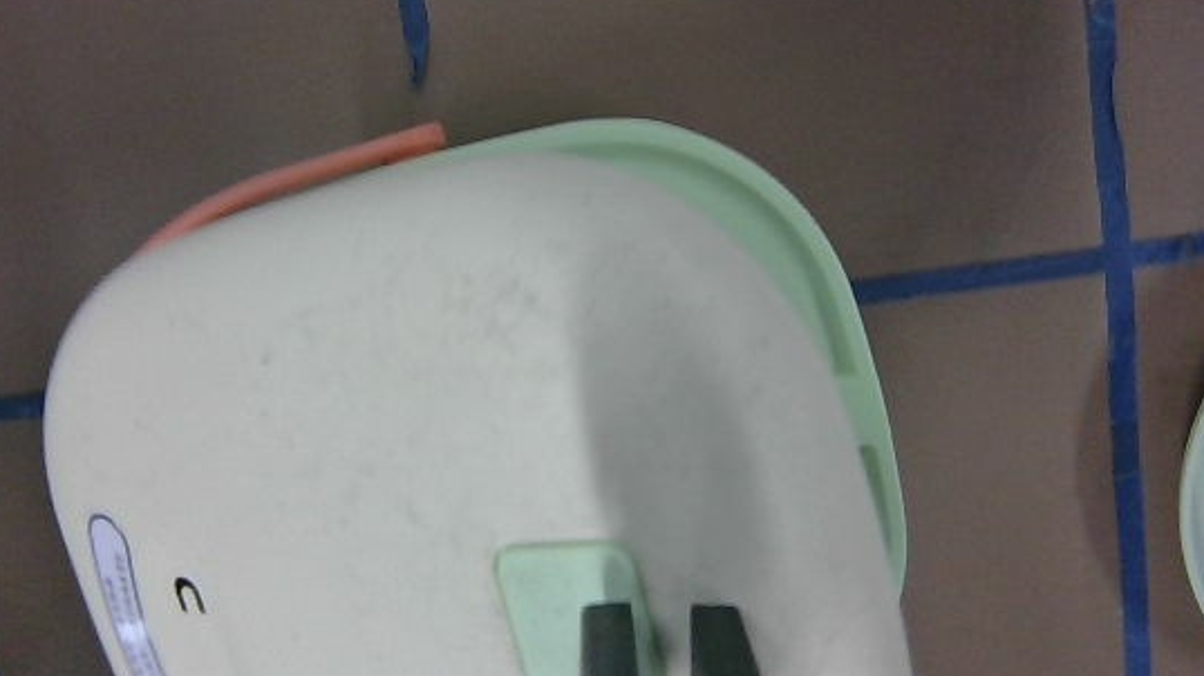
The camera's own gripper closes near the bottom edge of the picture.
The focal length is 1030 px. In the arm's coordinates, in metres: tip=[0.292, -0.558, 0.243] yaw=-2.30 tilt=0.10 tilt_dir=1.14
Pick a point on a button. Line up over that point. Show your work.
Button: pixel (553, 605)
Where the gripper would land: (663, 621)
Gap right in the picture ~ -0.020 m
Gap up in the picture ~ -0.002 m
Picture right, in the arm's axes = (cos(yaw), sin(yaw)) = (cos(-2.30), sin(-2.30)) = (-0.666, -0.746)
Picture up, in the arm's axes = (-sin(yaw), cos(yaw)) = (0.746, -0.666)
Move = gap right * picture right + gap up * picture up = -0.020 * (-0.666, -0.746) + (-0.002) * (0.746, -0.666) = (0.012, 0.016) m
Goal = tip + move = (0.292, -0.558) + (0.012, 0.016) = (0.304, -0.542) m
Length of the move = sqrt(0.012**2 + 0.016**2) = 0.02000 m
Lined up to begin with (within 0.02 m)? 0.02000 >= 0.02, so no
